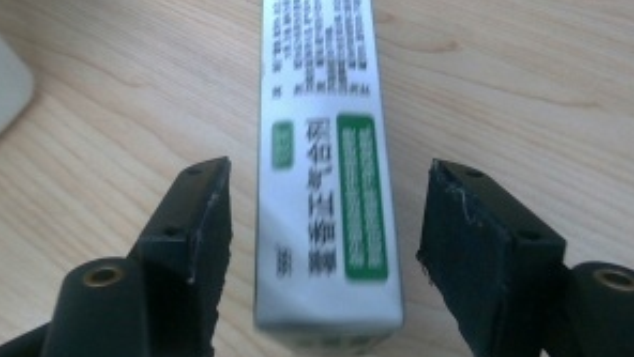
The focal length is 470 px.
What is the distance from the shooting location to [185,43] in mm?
226

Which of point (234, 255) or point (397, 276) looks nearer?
point (397, 276)

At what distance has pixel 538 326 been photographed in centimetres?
7.7

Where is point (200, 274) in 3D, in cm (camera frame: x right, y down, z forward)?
(-1.9, 1.6, 7.6)

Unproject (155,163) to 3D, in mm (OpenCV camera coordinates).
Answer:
(-71, -7, 200)

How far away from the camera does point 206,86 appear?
0.709 feet

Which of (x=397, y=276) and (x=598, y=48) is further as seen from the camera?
(x=598, y=48)

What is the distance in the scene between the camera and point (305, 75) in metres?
0.106

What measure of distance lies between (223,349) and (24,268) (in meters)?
0.090

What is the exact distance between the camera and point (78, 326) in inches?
2.21

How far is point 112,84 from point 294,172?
158mm

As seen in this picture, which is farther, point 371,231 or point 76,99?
point 76,99

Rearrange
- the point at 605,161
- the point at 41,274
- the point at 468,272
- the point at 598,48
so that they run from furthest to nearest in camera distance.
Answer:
the point at 598,48
the point at 605,161
the point at 41,274
the point at 468,272

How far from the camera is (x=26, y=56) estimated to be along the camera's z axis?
0.732 ft

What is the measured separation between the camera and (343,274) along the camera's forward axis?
8.9 cm

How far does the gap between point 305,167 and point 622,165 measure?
16.5 centimetres

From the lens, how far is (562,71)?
21.9cm

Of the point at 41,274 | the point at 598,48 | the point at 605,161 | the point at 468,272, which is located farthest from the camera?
the point at 598,48

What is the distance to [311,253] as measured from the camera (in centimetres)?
9.0

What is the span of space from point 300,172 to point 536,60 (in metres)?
0.171

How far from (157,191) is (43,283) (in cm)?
5.8

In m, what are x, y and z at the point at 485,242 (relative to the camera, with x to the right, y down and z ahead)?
(0.028, 0.011, 0.081)

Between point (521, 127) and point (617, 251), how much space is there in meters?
0.061
